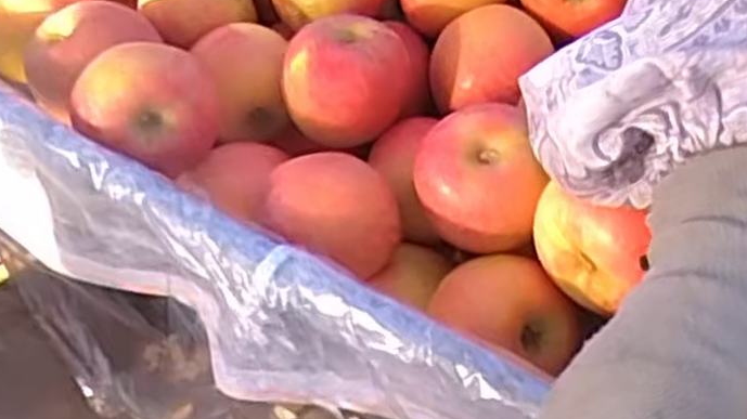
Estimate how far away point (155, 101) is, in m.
0.387
